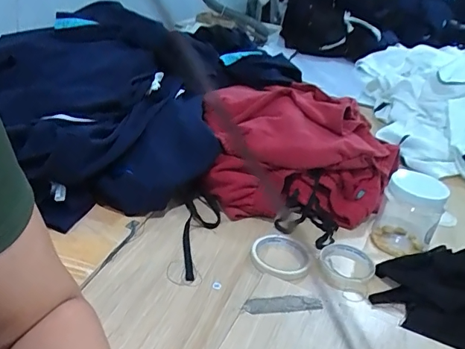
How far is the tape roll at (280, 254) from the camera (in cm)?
66.7
